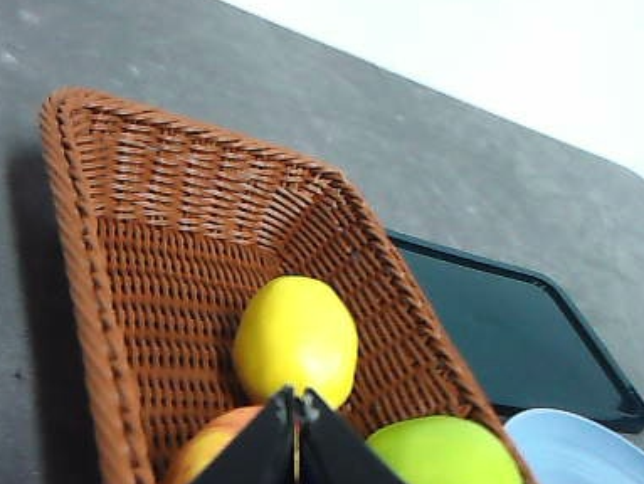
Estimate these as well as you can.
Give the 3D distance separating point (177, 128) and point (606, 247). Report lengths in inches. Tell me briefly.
The distance from point (177, 128) to point (606, 247) is 23 in.

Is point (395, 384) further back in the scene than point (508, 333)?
No

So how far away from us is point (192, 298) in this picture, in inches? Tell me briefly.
From the lens, point (192, 298) is about 15 in away.

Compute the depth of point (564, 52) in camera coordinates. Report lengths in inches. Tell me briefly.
Point (564, 52) is at a depth of 39 in.

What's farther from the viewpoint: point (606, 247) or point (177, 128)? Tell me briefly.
Comparing how far point (606, 247) and point (177, 128) are from the camera, the farther is point (606, 247).

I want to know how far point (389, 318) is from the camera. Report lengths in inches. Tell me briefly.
The distance from the camera to point (389, 318) is 16 in.

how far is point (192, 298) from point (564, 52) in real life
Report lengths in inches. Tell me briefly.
Going straight from point (564, 52) to point (192, 298) covers 30 in.

